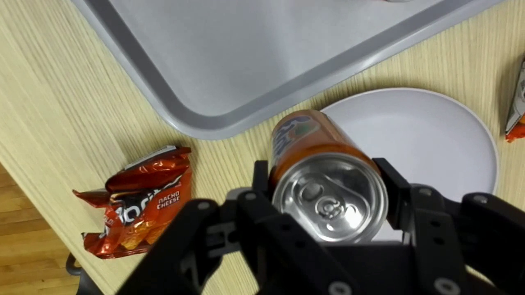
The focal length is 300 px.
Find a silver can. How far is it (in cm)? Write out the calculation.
Pixel: (330, 189)
Endpoints: (294, 164), (378, 230)
Size in the image = √((378 - 294)² + (230 - 164)²) = 107 px
Physical size ≈ 4.9 cm
Depth = focal length · physical size / size in the image = 300 · 4.9 / 107 = 13.7 cm
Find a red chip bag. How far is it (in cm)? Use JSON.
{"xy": [144, 196], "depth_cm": 27.4}
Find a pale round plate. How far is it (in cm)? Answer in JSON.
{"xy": [411, 127], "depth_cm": 31.5}
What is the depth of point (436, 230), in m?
0.090
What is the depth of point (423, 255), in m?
0.080
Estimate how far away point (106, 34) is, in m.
0.255
